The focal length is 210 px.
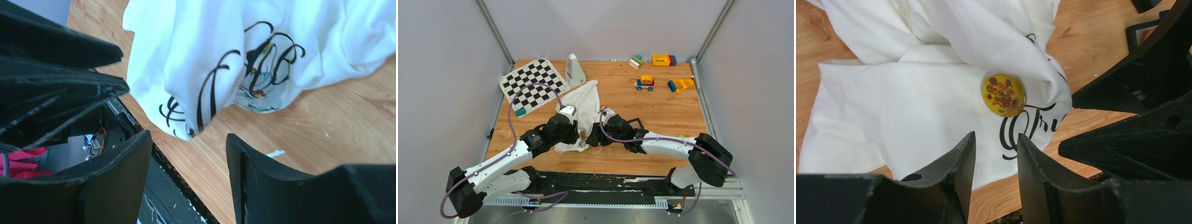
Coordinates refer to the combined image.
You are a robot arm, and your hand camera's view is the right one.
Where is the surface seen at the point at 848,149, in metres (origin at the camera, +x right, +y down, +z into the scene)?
(-0.162, 0.042, 0.232)

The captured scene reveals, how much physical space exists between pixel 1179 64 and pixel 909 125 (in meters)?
0.221

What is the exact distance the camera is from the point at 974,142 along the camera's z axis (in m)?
0.135

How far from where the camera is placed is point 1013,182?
274 millimetres

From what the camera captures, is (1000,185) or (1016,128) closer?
(1016,128)

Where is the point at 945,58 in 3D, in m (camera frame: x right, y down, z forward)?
(-0.047, -0.053, 0.205)

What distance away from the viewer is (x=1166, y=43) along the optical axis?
0.448 feet

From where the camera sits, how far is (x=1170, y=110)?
10.5cm

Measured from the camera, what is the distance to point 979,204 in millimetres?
267

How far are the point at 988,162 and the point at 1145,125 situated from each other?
127 mm

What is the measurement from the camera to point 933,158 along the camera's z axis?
0.638 feet

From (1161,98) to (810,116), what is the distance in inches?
13.31

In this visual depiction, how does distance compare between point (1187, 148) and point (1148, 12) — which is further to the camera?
point (1148, 12)

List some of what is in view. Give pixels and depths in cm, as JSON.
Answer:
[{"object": "brooch", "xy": [1003, 95], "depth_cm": 19.2}]

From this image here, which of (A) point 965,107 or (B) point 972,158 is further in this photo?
(A) point 965,107

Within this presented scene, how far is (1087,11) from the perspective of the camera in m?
0.275

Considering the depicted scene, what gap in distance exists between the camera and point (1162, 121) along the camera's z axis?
106 millimetres

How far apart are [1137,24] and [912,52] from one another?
1.002 feet
